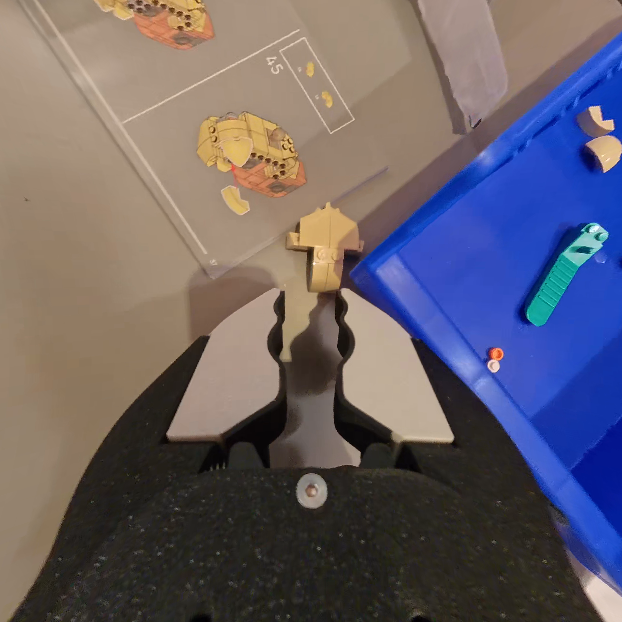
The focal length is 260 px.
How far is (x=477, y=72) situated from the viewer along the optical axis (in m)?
0.145

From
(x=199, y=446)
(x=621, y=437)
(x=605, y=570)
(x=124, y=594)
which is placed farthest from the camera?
(x=621, y=437)

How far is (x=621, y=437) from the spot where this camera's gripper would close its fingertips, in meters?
0.220

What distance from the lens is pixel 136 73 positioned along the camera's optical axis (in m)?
0.142

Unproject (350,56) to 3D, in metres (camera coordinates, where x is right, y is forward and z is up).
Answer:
(0.024, 0.158, 0.155)

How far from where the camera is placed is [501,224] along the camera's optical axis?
167 millimetres

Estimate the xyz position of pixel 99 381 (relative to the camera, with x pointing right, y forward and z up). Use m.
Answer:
(-0.115, 0.141, -0.038)

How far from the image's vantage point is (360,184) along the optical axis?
0.158m

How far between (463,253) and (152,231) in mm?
185

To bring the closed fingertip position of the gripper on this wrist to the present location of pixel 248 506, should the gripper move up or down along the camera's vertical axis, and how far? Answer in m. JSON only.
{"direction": "down", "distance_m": 0.045}

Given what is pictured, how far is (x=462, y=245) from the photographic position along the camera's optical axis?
0.538 feet

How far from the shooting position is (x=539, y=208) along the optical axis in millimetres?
170

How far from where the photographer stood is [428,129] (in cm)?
16.4

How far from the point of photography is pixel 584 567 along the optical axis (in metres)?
0.150

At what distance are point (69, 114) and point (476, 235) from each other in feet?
0.798

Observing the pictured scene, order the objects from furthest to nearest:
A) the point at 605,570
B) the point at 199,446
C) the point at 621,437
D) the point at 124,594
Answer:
1. the point at 621,437
2. the point at 605,570
3. the point at 199,446
4. the point at 124,594

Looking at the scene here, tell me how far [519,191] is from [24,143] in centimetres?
28.8

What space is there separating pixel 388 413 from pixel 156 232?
149 millimetres

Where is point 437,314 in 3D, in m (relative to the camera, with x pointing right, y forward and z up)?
(0.053, 0.109, -0.001)

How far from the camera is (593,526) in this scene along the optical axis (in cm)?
11.6

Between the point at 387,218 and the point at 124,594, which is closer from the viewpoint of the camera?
the point at 124,594

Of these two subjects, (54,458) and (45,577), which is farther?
(54,458)

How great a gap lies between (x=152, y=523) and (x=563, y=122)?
0.282m

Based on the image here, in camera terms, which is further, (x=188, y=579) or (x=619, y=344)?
(x=619, y=344)

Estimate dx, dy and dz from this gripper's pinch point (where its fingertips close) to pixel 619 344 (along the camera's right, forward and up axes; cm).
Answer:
(20.8, 3.2, -3.2)

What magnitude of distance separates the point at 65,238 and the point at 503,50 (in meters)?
0.291

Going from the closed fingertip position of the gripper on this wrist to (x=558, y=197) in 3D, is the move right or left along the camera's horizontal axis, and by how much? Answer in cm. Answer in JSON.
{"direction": "right", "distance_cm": 16.3}
